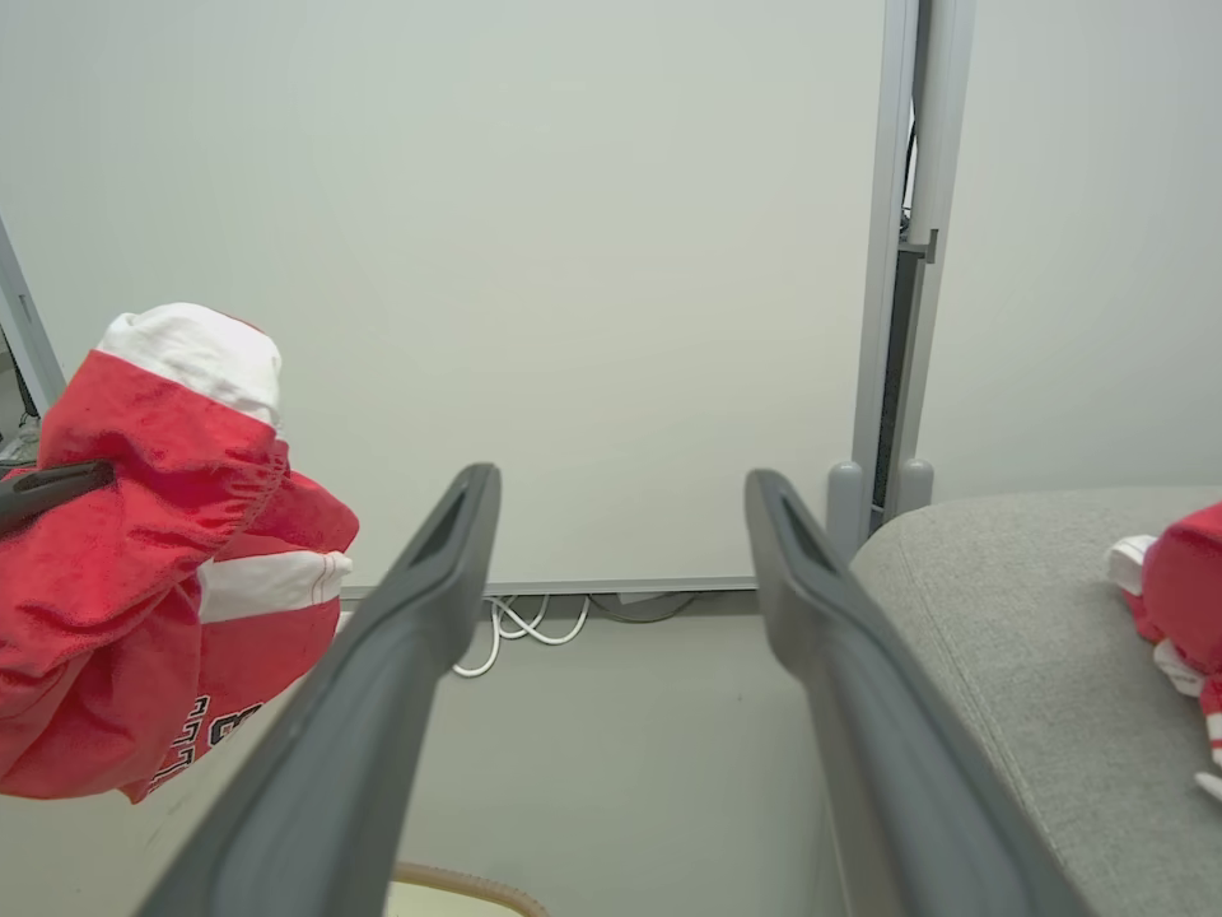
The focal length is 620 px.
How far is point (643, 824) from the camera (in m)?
0.605
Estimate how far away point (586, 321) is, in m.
0.682
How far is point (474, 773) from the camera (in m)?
0.668
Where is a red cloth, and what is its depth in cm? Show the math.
Location: (138, 615)
Endpoints: (17, 794), (276, 392)
Size in pixels = sqrt((276 - 17)**2 + (794 - 392)**2) = 478 px
Real size ~ 15.3 cm
Depth = focal length * real size / size in pixels = 620 * 15.3 / 478 = 19.8 cm
